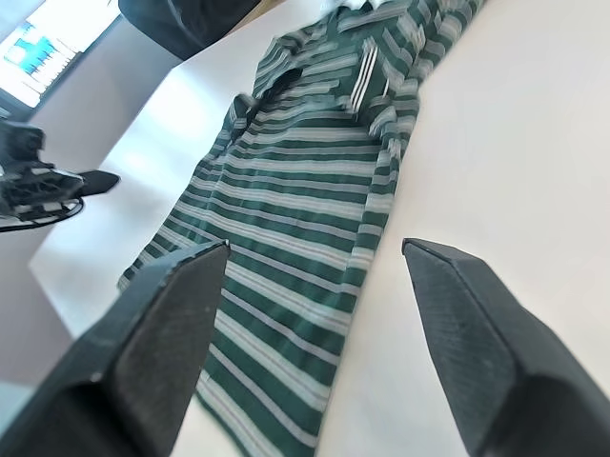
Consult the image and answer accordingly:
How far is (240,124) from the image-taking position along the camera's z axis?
0.361 meters

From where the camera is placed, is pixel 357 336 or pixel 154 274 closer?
pixel 154 274

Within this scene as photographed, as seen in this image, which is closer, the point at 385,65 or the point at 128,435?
the point at 128,435

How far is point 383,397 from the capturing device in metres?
0.137

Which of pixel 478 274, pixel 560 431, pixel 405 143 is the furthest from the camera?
pixel 405 143

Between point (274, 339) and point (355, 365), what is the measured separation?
6.3 cm

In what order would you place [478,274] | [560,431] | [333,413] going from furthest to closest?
[333,413] → [478,274] → [560,431]

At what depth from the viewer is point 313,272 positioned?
0.200 m

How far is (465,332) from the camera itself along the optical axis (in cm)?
6.4

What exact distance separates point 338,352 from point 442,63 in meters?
0.220

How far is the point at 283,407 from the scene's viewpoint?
0.166 m

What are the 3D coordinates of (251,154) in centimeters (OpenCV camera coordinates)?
(-6.5, -9.8, 32.5)

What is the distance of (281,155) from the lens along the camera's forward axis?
285 mm

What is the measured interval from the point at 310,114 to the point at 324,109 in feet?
0.054

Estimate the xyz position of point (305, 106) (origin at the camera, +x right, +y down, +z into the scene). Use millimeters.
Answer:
(-4, -140, 299)

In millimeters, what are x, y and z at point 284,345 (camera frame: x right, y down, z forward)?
(-16, 66, 185)

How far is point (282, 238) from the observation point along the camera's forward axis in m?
0.233

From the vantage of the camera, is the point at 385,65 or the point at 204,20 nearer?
the point at 385,65

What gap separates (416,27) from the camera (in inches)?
9.31

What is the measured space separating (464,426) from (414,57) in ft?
0.849

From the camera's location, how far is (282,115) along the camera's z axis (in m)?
0.322

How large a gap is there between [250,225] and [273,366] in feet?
0.428

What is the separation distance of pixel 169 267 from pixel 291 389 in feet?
0.421
